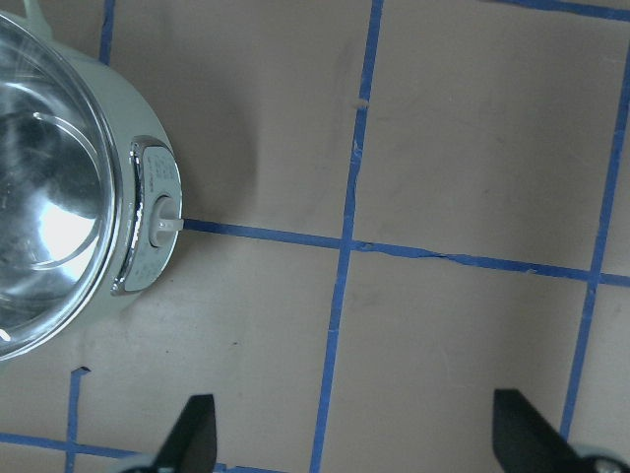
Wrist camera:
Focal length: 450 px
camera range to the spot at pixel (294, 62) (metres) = 0.419
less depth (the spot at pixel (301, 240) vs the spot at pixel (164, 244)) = spot at pixel (164, 244)
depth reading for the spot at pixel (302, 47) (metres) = 0.418
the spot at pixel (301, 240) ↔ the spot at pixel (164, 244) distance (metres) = 0.139
